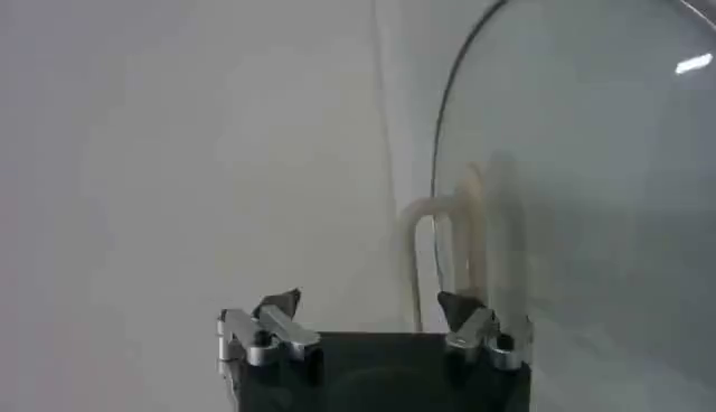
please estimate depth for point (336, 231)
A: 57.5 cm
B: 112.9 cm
A

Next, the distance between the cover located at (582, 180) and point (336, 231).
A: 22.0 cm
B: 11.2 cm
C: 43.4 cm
C

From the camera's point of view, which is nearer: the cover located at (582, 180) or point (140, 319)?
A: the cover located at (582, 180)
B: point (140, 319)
A

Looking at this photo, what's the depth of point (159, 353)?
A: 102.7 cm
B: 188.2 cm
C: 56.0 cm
C

